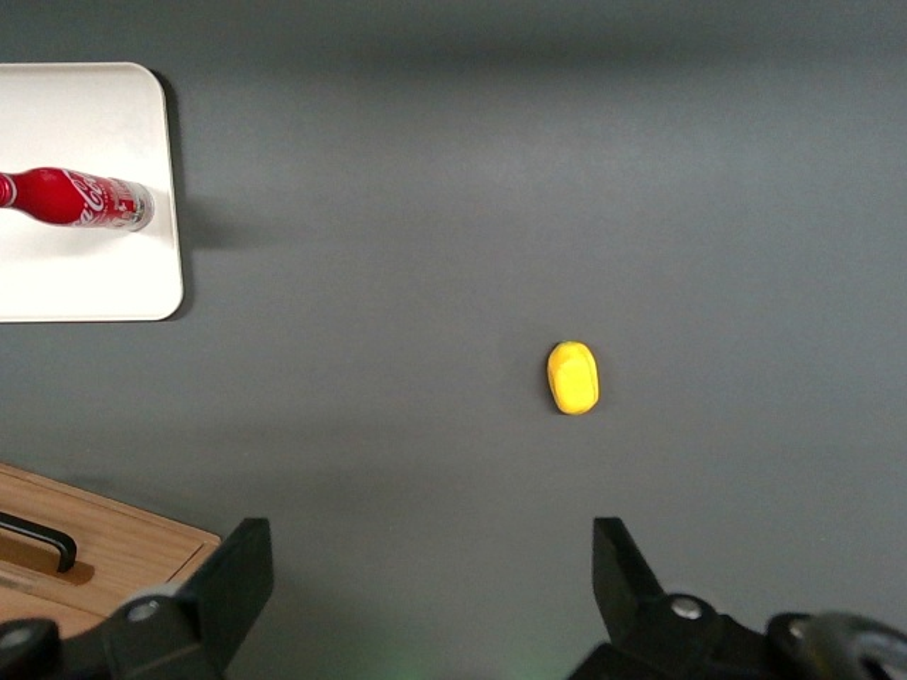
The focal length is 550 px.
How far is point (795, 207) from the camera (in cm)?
58.8
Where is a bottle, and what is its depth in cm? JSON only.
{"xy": [61, 197], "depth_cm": 46.1}
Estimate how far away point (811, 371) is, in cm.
61.8
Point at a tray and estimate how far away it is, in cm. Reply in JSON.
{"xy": [92, 119], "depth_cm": 57.1}
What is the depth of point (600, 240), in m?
0.593
